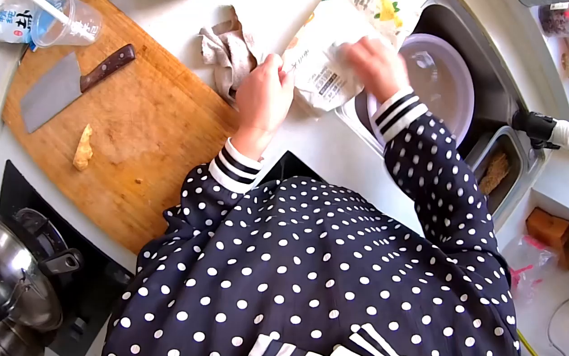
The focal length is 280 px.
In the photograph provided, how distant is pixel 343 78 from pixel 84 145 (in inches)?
17.80

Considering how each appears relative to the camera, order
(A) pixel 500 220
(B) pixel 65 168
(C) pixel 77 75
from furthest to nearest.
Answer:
(A) pixel 500 220, (B) pixel 65 168, (C) pixel 77 75

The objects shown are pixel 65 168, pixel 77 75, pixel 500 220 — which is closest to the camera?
pixel 77 75

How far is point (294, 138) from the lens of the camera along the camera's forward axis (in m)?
0.48

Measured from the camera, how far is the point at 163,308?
0.20 m

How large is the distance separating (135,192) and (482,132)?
89.1 cm

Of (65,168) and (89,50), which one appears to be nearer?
(89,50)

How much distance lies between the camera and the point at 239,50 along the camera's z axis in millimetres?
390

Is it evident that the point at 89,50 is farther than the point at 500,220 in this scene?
No

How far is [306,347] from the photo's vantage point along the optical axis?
18.0 cm

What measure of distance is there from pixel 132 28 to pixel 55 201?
0.43m

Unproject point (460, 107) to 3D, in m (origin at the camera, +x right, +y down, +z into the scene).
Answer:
(0.494, -0.193, 0.643)

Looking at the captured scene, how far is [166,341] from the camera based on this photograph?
0.17m

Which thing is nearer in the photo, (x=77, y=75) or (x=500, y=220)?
(x=77, y=75)

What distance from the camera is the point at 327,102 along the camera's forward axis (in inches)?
16.17

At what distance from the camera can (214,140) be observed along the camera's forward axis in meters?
0.43

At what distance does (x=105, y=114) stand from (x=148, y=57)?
4.81 inches

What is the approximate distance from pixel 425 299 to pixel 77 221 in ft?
2.17

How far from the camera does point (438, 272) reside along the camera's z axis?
0.25m

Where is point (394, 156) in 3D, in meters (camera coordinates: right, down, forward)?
(0.164, -0.031, 0.392)

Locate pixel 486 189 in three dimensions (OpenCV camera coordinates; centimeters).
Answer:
(60.9, 3.8, 67.5)

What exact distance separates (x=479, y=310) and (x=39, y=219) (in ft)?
2.59

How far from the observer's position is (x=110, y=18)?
0.33m
